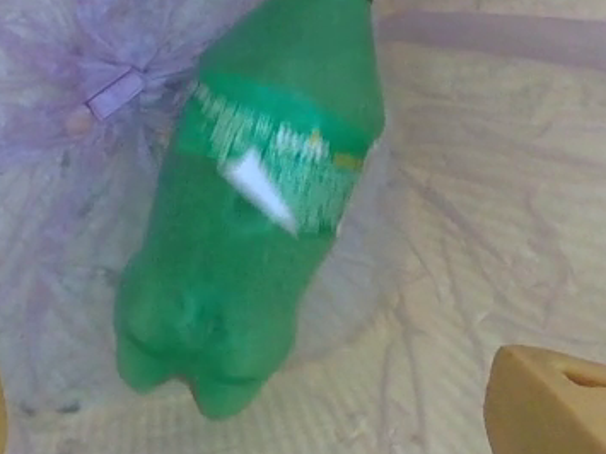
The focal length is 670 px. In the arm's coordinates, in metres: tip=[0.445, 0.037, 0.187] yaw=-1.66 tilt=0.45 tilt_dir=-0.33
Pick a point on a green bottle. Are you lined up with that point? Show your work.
Green bottle: at (258, 195)
Going straight down, the gripper lands at: (199, 249)
Error right in the image ~ 0.016 m
Error up in the image ~ 0.016 m
Image right, in the arm's axes = (cos(yaw), sin(yaw)) = (cos(-1.66), sin(-1.66)) = (-0.089, -0.996)
Image up, in the arm's axes = (-sin(yaw), cos(yaw)) = (0.996, -0.089)
Move = error right * image right + error up * image up = 0.016 * (-0.089, -0.996) + 0.016 * (0.996, -0.089) = (0.015, -0.017) m
Target = tip + move = (0.445, 0.037) + (0.015, -0.017) = (0.460, 0.020) m
Length of the move = sqrt(0.015**2 + (-0.017)**2) = 0.023 m
Lined up (within 0.02 m)? 0.023 >= 0.02, so no
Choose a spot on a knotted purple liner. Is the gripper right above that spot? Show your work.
Knotted purple liner: at (113, 82)
Going straight down, the gripper lands at: (199, 249)
Error right in the image ~ -0.029 m
Error up in the image ~ 0.051 m
Image right, in the arm's axes = (cos(yaw), sin(yaw)) = (cos(-1.66), sin(-1.66)) = (-0.089, -0.996)
Image up, in the arm's axes = (-sin(yaw), cos(yaw)) = (0.996, -0.089)
Move = error right * image right + error up * image up = -0.029 * (-0.089, -0.996) + 0.051 * (0.996, -0.089) = (0.053, 0.024) m
Target = tip + move = (0.445, 0.037) + (0.053, 0.024) = (0.498, 0.061) m
Length of the move = sqrt(0.053**2 + 0.024**2) = 0.058 m
Lined up (within 0.02 m)? 0.058 >= 0.02, so no
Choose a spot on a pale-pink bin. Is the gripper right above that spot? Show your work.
Pale-pink bin: at (600, 161)
Going straight down, the gripper lands at: (199, 249)
Error right in the image ~ 0.100 m
Error up in the image ~ 0.026 m
Image right, in the arm's axes = (cos(yaw), sin(yaw)) = (cos(-1.66), sin(-1.66)) = (-0.089, -0.996)
Image up, in the arm's axes = (-sin(yaw), cos(yaw)) = (0.996, -0.089)
Move = error right * image right + error up * image up = 0.100 * (-0.089, -0.996) + 0.026 * (0.996, -0.089) = (0.017, -0.102) m
Target = tip + move = (0.445, 0.037) + (0.017, -0.102) = (0.462, -0.065) m
Length of the move = sqrt(0.017**2 + (-0.102)**2) = 0.103 m
Lined up (within 0.02 m)? 0.103 >= 0.02, so no
